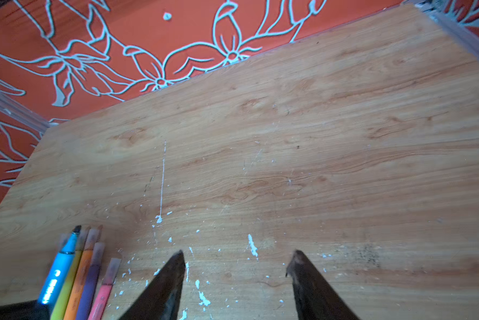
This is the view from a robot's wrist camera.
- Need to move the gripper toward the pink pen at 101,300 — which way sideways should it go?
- left
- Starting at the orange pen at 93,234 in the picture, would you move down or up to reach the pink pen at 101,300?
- down
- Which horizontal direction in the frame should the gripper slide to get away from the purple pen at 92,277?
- right
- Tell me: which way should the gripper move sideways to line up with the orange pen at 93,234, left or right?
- left
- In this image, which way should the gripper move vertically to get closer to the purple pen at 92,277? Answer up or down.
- down
